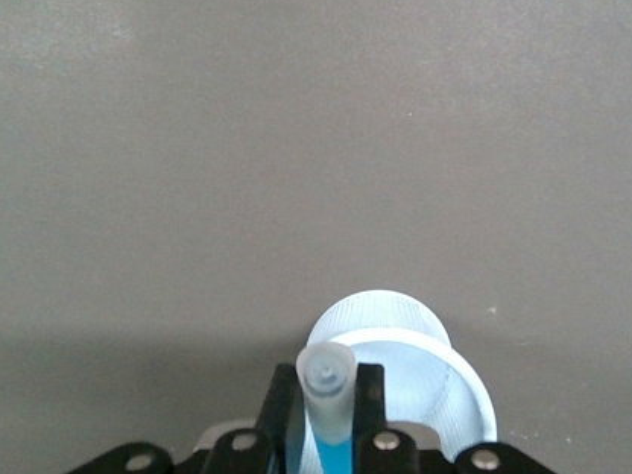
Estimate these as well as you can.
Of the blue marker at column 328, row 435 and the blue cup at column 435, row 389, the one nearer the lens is the blue marker.
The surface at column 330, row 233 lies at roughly 32 centimeters from the camera.
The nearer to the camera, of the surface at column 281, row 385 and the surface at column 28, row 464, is the surface at column 281, row 385.
